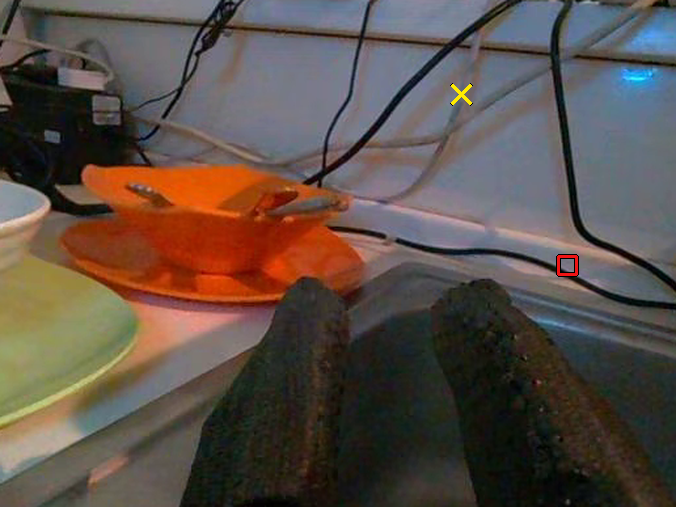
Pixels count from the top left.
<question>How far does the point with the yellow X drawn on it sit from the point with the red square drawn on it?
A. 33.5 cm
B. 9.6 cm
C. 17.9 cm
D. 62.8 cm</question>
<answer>C.</answer>
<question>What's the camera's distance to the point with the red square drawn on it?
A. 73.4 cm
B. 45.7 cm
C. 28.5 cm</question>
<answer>B.</answer>
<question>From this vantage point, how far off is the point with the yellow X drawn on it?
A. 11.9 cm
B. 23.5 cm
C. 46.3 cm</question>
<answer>C.</answer>
